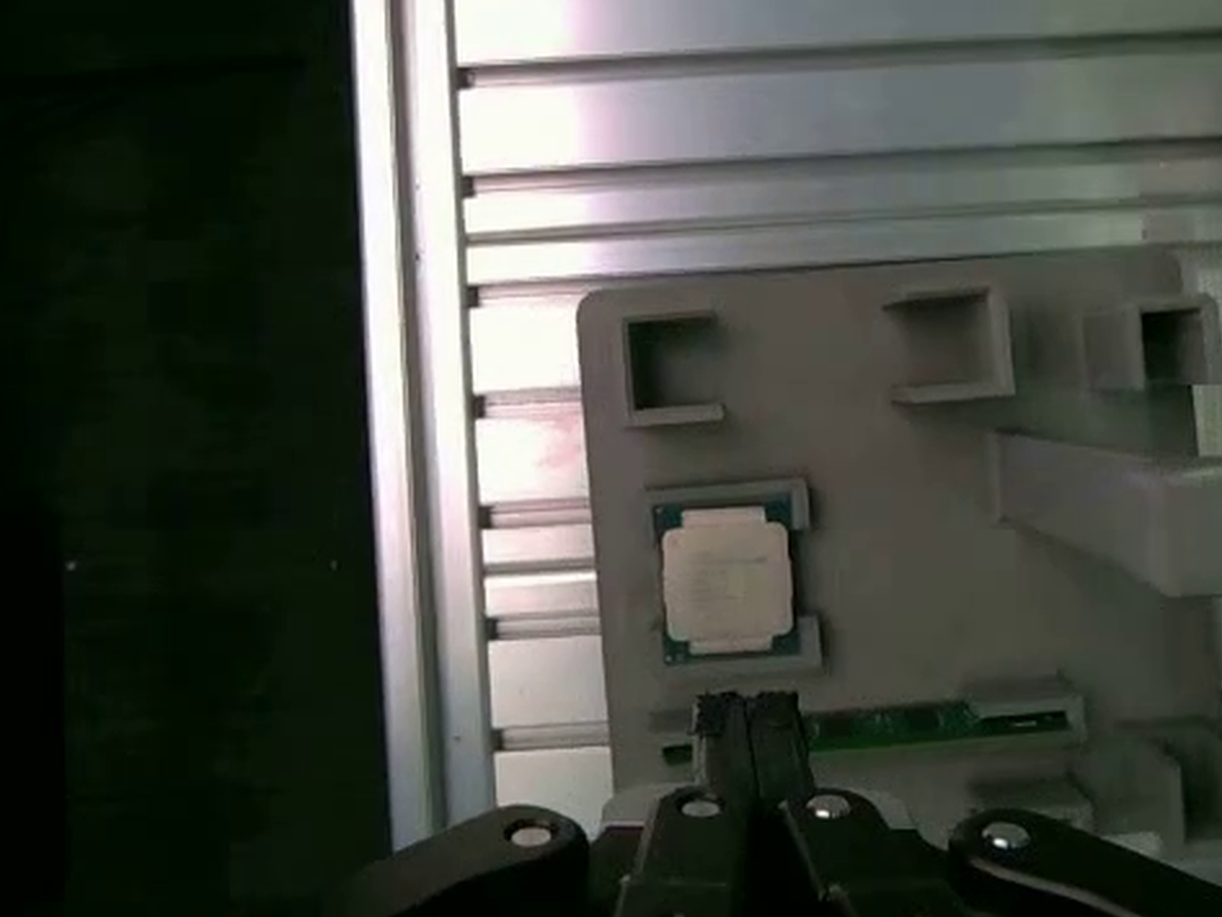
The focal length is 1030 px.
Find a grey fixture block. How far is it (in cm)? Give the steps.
Pixel: (1158, 342)
Endpoints: (1083, 348), (1220, 337)
Size in pixels = √((1220 - 1083)² + (348 - 337)²) = 137 px
Actual size ≈ 4.3 cm
Depth = focal length × actual size / size in pixels = 1030 × 4.3 / 137 = 32.3 cm
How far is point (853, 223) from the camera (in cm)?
37.3
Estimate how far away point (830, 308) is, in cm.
36.5
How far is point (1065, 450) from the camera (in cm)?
29.5
